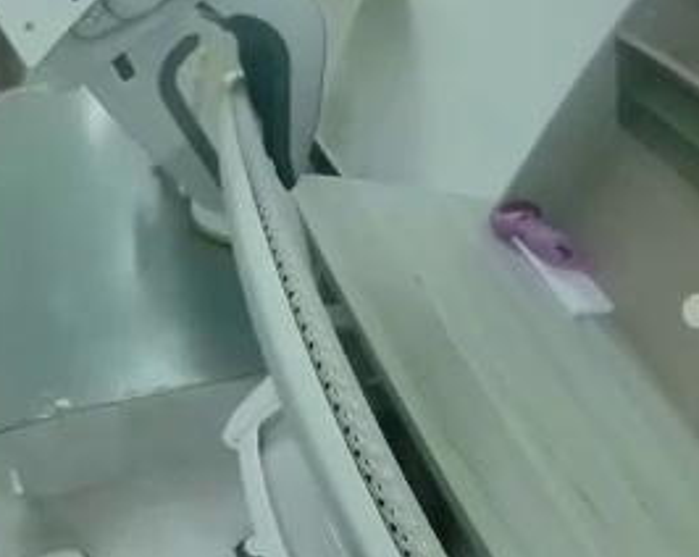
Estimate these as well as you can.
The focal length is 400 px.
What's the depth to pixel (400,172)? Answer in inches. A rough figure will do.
It's about 44 in away.
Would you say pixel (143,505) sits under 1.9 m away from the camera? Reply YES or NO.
YES
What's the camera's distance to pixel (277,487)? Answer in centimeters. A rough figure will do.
48 cm or so.
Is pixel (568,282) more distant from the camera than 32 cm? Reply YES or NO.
YES
